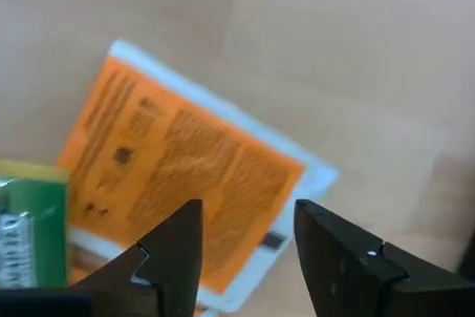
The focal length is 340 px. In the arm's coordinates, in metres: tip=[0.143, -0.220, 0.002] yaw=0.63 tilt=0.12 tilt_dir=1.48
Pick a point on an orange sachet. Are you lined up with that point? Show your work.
Orange sachet: at (178, 173)
Spot straight below the gripper: (251, 207)
Offset right in the picture: about -0.024 m
Offset up in the picture: about 0.013 m
Picture right, in the arm's axes = (cos(yaw), sin(yaw)) = (cos(0.63), sin(0.63)) = (0.808, 0.589)
Picture up, in the arm's axes = (-sin(yaw), cos(yaw)) = (-0.589, 0.808)
Move = offset right * picture right + offset up * picture up = -0.024 * (0.808, 0.589) + 0.013 * (-0.589, 0.808) = (-0.027, -0.004) m
New position = tip + move = (0.143, -0.220) + (-0.027, -0.004) = (0.116, -0.224) m
Distance to move = sqrt((-0.027)^2 + (-0.004)^2) = 0.027 m
Lined up (within 0.02 m)? 0.027 >= 0.02, so no
